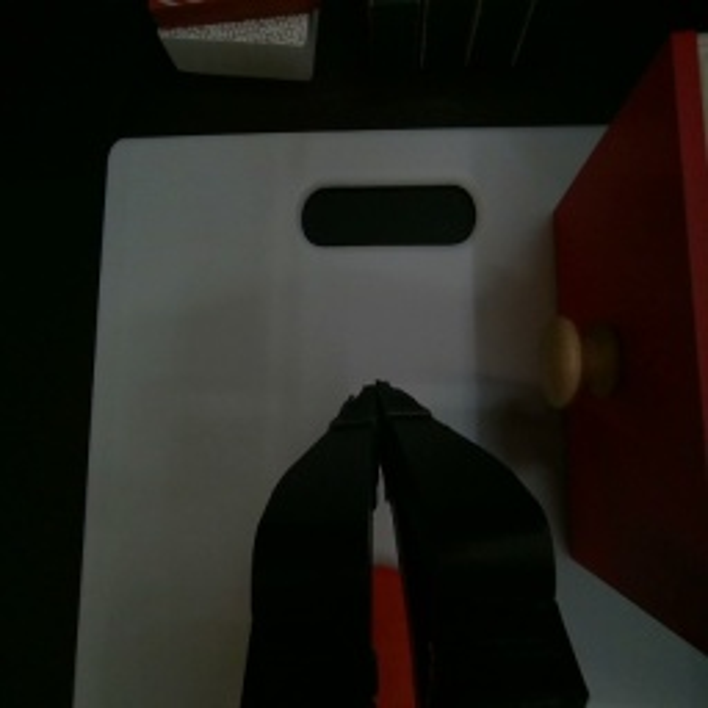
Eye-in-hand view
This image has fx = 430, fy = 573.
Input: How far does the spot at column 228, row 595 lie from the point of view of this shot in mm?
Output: Somewhere near 185mm.
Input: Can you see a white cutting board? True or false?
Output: true
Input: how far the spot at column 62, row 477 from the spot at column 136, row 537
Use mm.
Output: Somewhere around 42mm.
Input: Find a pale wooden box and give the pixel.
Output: I don't see any pale wooden box in this image.
